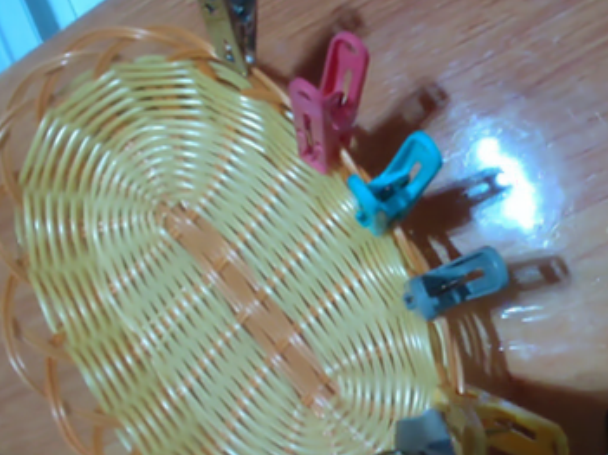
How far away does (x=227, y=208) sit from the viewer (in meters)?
0.307

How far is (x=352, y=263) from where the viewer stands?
0.283 m

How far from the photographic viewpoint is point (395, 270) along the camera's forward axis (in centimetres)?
26.3

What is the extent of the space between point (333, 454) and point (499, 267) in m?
0.120

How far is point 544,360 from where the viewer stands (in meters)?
0.269

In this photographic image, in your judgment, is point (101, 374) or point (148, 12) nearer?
point (101, 374)

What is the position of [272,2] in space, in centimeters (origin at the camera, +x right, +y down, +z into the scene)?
(-1.2, -8.7, 31.1)

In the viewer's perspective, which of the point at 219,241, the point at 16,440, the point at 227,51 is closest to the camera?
the point at 227,51

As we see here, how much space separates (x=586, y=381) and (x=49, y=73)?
0.732 feet

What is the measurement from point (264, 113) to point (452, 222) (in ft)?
0.256

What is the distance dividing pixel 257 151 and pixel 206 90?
0.092 ft

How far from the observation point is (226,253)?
1.005 feet

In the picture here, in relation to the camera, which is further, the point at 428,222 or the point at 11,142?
the point at 11,142

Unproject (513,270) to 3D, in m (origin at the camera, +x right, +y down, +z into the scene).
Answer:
(0.075, 0.015, 0.274)

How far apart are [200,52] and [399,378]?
0.134 metres

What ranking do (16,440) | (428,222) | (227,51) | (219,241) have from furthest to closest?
(16,440) > (219,241) > (428,222) > (227,51)

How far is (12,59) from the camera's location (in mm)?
360

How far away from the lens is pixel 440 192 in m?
0.285

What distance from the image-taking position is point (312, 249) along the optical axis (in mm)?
291

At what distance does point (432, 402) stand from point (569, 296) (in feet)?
0.199

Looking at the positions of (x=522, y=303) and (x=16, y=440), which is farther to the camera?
(x=16, y=440)

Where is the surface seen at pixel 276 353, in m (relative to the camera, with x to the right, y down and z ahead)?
(-0.010, 0.048, 0.299)

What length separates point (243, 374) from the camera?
0.305 meters
